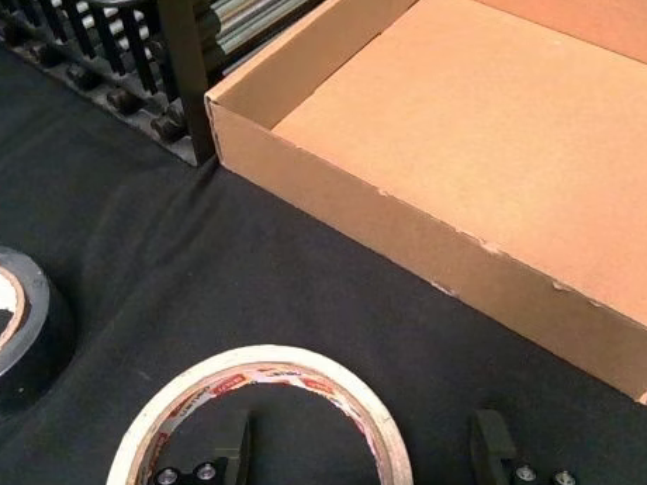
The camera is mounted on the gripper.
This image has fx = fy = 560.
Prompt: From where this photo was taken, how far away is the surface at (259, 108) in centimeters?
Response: 25.3 centimeters

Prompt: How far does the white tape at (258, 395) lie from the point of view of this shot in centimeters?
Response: 18.8 centimeters

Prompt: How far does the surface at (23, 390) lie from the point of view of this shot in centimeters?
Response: 18.2 centimeters

